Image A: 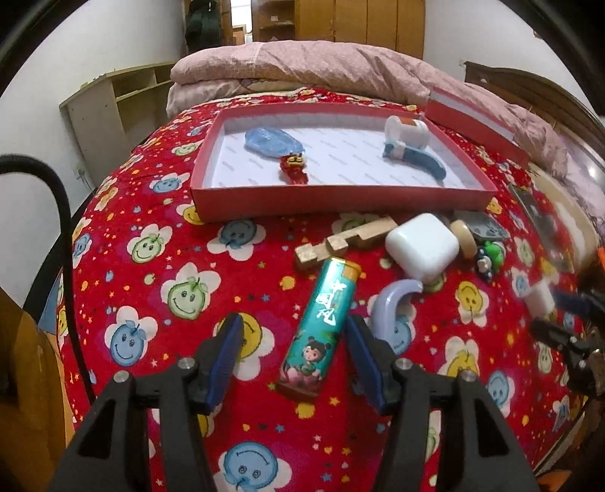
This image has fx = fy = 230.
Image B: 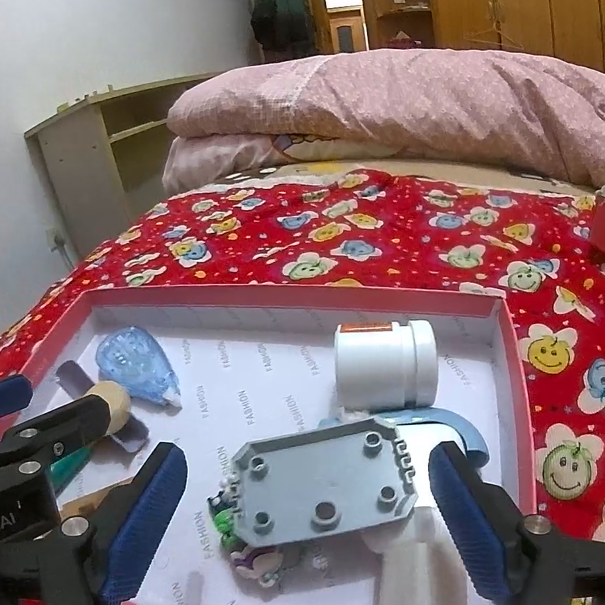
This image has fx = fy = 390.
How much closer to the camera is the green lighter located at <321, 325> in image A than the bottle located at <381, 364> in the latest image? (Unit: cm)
4.4
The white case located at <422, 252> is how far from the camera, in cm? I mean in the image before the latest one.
12.9
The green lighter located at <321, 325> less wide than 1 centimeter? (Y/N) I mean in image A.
N.
